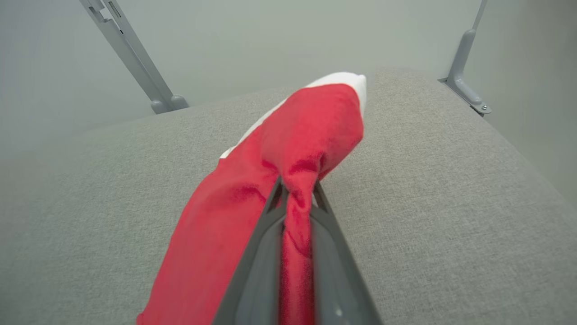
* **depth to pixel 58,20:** 50 centimetres
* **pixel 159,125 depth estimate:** 36 centimetres
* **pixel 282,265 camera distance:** 7 centimetres
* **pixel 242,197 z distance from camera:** 12 centimetres
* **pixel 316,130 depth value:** 9 centimetres
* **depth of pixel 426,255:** 17 centimetres
